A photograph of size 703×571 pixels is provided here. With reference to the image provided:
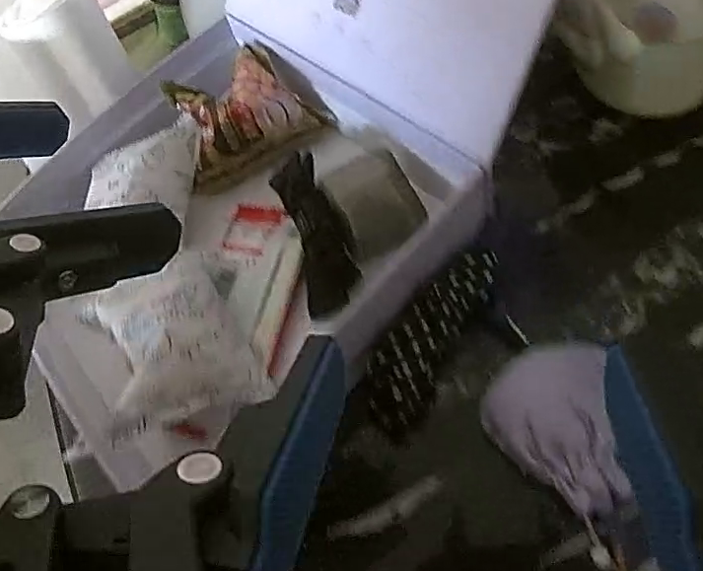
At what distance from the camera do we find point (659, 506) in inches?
3.11

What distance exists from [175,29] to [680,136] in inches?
14.78

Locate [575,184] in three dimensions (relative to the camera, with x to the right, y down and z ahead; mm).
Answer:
(129, -57, 330)

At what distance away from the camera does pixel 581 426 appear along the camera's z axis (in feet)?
0.78

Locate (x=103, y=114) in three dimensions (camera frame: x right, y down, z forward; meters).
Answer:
(-0.158, -0.097, 0.345)

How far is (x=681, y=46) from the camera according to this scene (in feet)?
0.89

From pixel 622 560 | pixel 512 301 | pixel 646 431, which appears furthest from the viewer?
pixel 512 301

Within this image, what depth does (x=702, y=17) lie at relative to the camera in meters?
0.25

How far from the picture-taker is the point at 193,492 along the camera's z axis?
81mm

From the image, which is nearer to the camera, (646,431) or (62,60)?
(646,431)

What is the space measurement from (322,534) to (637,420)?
0.21 metres

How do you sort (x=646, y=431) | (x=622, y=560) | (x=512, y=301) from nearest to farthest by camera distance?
(x=646, y=431)
(x=622, y=560)
(x=512, y=301)

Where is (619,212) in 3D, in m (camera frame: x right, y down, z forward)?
(0.150, -0.039, 0.316)

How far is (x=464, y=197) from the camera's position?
0.928 ft

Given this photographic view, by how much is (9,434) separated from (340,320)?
0.782 feet

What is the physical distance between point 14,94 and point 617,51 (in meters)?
0.36

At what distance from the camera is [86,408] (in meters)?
0.28

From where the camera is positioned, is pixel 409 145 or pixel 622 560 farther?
pixel 409 145

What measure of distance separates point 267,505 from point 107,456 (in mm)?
214

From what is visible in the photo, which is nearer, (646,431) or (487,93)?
(646,431)

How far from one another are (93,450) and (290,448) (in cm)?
20.2

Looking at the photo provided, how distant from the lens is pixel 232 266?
333 mm

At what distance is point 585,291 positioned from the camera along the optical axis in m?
0.30
